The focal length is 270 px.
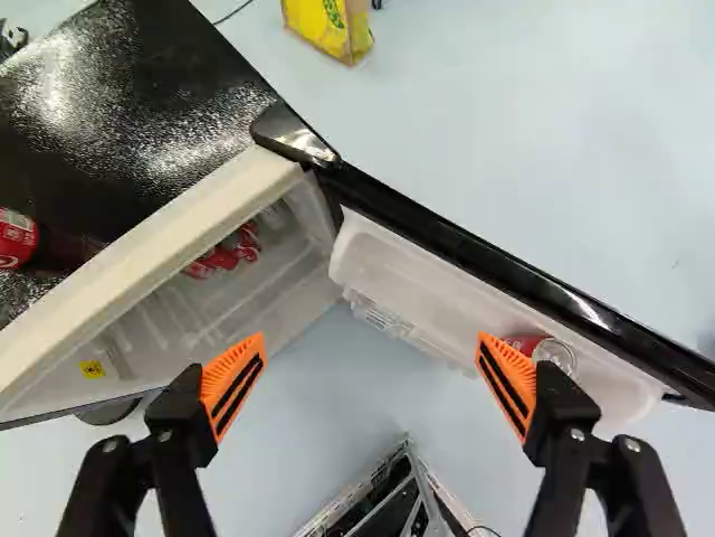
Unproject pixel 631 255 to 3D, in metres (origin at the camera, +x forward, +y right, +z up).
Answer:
(1.102, 1.106, 0.102)

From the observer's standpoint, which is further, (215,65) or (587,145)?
(587,145)

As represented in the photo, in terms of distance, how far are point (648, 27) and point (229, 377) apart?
2.48 metres

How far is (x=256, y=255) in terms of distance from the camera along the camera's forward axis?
64.2cm

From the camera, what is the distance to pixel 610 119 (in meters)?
1.24

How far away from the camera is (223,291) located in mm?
648

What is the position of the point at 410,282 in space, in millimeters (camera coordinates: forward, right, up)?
(348, 55, -3)

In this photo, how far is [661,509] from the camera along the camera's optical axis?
0.253 ft

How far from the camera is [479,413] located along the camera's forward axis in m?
0.96

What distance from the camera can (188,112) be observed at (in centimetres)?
28.6

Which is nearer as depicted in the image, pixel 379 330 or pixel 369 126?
pixel 379 330

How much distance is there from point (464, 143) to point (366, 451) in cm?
132.6

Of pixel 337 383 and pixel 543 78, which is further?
pixel 543 78

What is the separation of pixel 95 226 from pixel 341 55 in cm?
144.6

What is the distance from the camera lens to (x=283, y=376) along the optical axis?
37.72 inches

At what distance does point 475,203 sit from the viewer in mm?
1156

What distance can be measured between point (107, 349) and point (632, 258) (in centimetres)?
168.0
